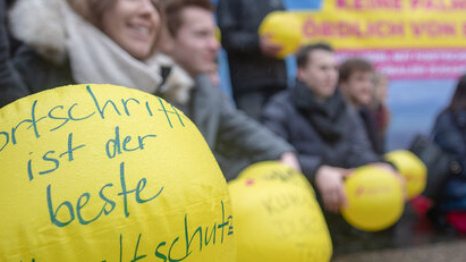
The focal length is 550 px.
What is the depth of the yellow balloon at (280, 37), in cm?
377.9
